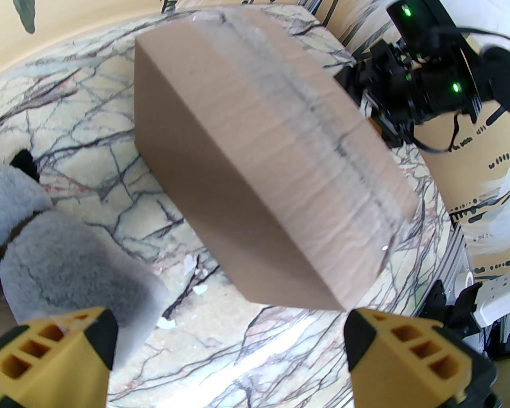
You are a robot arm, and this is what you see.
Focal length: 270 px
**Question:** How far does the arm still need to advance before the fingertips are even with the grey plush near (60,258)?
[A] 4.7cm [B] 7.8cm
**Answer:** A

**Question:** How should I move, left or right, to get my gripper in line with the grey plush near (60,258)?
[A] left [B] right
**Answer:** A

